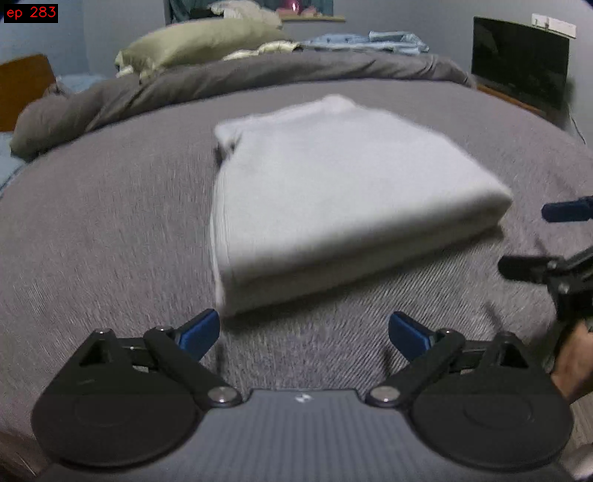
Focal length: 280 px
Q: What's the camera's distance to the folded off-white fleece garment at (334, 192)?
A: 18.9 centimetres
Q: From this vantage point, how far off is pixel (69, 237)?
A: 26.1 centimetres
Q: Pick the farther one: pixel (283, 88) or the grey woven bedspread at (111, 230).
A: pixel (283, 88)
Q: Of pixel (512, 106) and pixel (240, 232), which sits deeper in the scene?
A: pixel (512, 106)
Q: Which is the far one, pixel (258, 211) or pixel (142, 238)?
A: pixel (142, 238)
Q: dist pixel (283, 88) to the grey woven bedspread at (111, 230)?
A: 67.4 centimetres
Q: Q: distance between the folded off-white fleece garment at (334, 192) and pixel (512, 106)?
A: 92.7 centimetres
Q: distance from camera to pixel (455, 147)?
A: 23.3 centimetres
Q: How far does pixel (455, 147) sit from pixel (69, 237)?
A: 45.8 centimetres
